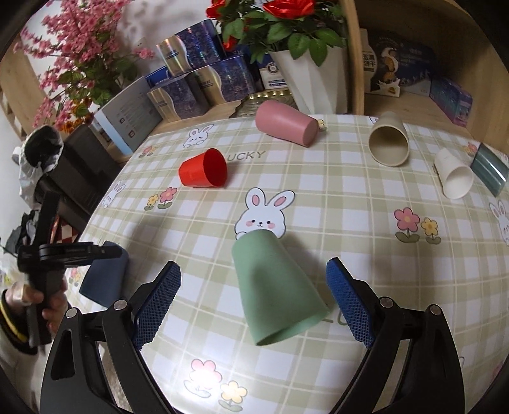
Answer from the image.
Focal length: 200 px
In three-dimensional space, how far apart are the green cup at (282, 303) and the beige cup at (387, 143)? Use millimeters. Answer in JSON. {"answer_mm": 319}
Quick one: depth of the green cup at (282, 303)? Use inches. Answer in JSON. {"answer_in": 5.3}
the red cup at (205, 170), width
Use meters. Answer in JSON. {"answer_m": 0.055}
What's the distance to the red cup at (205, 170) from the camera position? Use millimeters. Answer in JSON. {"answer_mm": 303}
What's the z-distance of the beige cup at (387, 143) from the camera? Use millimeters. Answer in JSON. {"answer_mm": 270}
